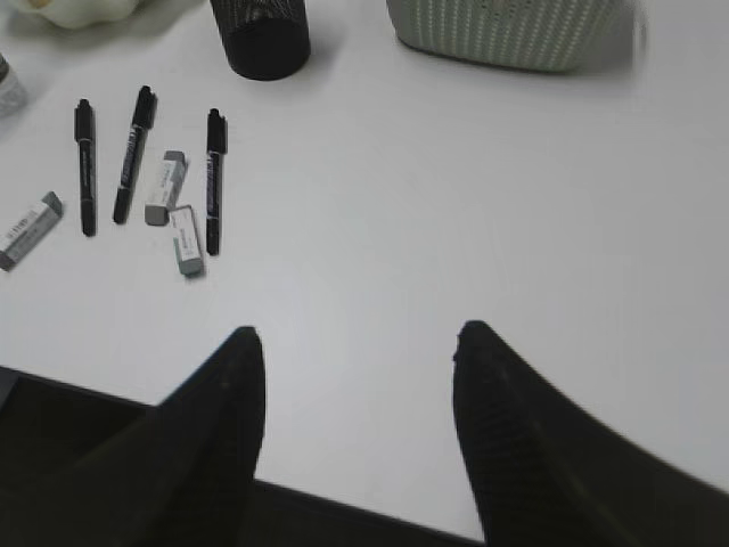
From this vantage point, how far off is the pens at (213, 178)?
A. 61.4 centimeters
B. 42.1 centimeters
B
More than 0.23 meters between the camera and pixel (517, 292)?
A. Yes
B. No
A
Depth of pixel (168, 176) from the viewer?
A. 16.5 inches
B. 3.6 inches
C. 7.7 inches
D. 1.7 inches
A
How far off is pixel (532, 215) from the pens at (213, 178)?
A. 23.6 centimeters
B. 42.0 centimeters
A
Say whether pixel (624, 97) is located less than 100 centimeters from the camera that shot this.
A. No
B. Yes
B
